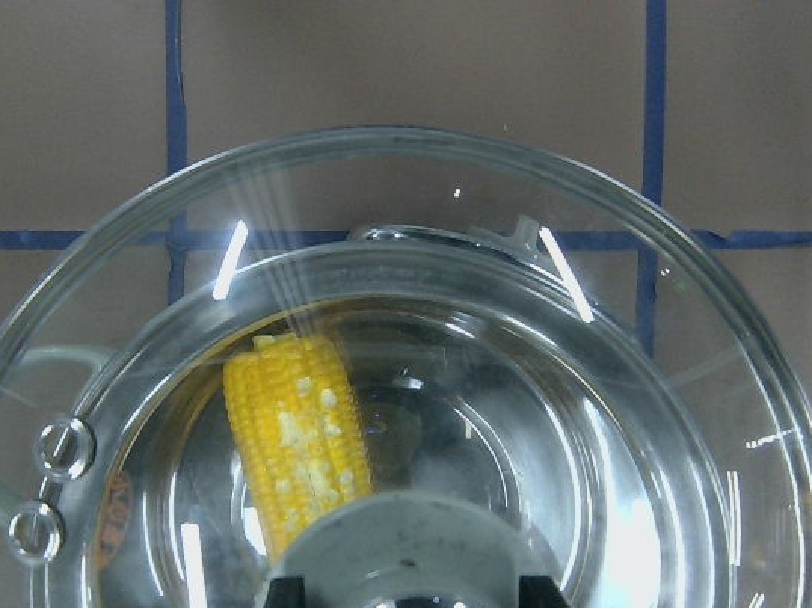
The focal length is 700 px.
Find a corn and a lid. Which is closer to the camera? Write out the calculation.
Corn: pixel (290, 403), depth: about 26.8 cm
Lid: pixel (553, 361), depth: about 24.0 cm
Depths: 24.0 < 26.8
Closer to the camera: lid
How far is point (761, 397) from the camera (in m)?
0.200
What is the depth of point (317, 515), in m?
0.274
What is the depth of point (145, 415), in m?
0.229
